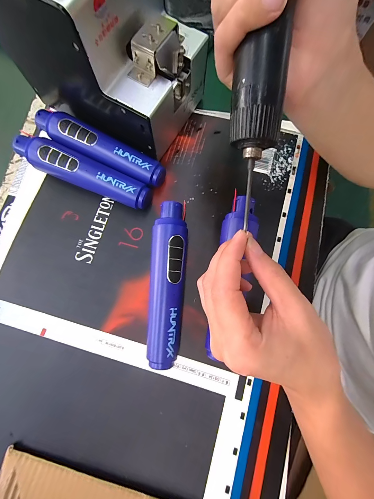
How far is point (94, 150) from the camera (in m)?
0.261
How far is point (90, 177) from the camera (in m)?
0.254
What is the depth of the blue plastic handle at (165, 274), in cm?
24.4
